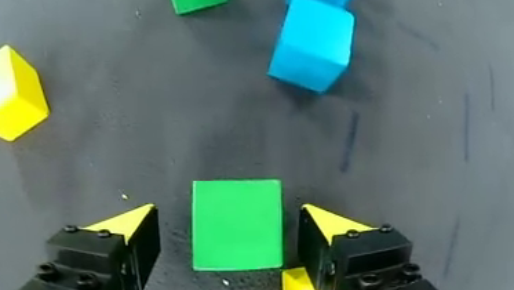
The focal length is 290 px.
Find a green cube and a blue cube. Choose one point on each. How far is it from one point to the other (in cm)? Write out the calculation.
Green cube: at (237, 214), depth ~ 8.9 cm
Blue cube: at (314, 46), depth ~ 11.5 cm
Gap across the image ~ 6.7 cm
Depth gap = 11.5 - 8.9 = 2.6 cm
Total distance = sqrt(gap across the image**2 + depth gap**2) = sqrt(6.7**2 + 2.6**2) = 7.2 cm
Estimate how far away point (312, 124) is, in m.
0.133
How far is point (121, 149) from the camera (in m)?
0.123
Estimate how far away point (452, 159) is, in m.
0.131
